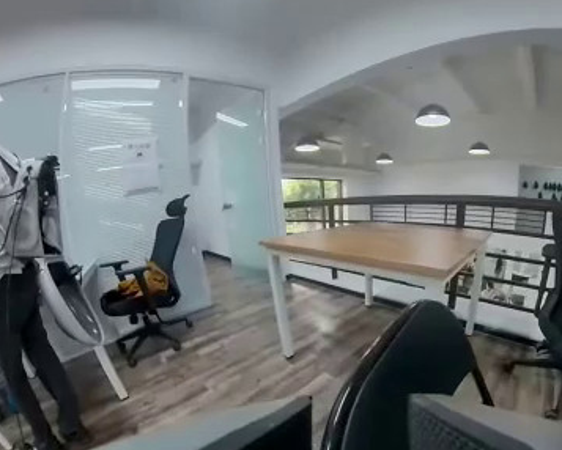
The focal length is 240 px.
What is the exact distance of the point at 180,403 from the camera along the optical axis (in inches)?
45.11

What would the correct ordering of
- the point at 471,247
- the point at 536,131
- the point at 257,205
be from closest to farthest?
the point at 471,247 → the point at 257,205 → the point at 536,131

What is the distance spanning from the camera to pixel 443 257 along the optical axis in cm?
66.7

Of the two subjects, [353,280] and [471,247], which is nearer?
[471,247]

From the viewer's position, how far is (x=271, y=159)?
9.900ft

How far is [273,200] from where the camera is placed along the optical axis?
3.042 meters

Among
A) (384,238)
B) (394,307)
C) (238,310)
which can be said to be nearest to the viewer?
(384,238)

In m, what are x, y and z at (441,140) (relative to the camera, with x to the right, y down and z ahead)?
(4.354, -2.681, 5.812)

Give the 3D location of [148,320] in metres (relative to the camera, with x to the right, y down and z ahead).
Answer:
(-1.158, 0.734, 1.922)

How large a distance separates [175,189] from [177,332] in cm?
134.1

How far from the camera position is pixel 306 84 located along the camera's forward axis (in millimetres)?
2697

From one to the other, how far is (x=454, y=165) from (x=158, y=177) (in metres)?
6.976

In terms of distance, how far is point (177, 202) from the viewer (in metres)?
2.259

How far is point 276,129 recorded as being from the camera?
3.047 meters

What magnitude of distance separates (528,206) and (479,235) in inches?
19.16

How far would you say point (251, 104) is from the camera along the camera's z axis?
10.100ft

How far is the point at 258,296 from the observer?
2740 millimetres

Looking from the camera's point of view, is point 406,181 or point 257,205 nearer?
point 257,205

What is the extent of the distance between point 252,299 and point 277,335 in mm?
922

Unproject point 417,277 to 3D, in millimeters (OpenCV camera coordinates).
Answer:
(416, 153, 634)

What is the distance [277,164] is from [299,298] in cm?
164.5

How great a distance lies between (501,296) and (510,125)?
6.150m

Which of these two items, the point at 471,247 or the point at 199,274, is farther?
the point at 199,274
